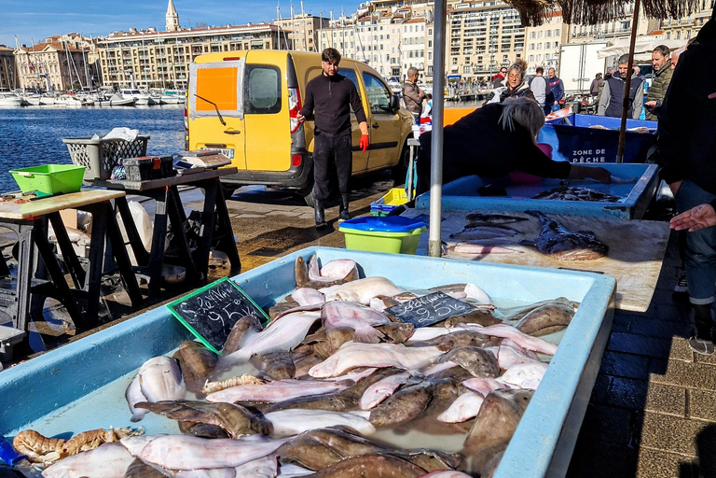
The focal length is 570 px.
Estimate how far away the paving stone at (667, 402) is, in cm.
317.6
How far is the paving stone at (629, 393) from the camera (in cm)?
327.1
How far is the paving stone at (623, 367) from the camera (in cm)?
362.3
